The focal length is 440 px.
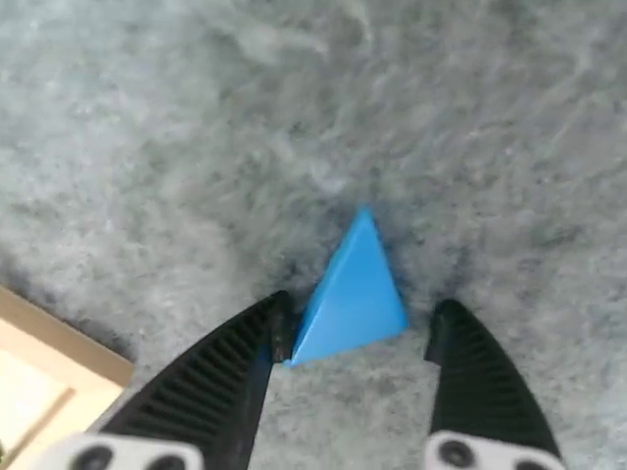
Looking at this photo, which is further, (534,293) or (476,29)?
(534,293)

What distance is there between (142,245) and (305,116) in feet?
0.173

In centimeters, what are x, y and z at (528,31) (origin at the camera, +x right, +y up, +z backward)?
(4.2, 3.8, -8.5)

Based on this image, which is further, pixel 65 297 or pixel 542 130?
pixel 65 297

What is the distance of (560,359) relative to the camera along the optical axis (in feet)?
0.404

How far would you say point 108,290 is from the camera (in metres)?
0.119

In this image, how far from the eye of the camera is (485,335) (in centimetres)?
10.3

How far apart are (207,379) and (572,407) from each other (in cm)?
10.9

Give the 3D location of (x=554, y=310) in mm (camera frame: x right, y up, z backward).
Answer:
(64, -21, -115)

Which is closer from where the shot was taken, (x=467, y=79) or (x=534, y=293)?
(x=467, y=79)

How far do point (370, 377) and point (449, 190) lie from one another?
2.39 inches

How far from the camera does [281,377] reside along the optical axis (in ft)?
0.430

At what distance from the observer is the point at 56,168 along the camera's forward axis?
0.103 m

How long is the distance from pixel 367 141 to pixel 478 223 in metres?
0.033

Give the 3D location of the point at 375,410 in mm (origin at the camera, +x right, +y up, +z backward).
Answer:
(20, -55, -136)

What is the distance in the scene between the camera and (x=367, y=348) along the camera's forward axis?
0.124 m

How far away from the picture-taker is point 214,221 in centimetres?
10.8

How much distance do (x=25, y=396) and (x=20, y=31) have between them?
0.361 ft

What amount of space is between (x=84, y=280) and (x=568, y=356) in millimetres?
133

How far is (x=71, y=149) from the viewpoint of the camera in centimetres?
10.1

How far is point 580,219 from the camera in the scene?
0.338ft
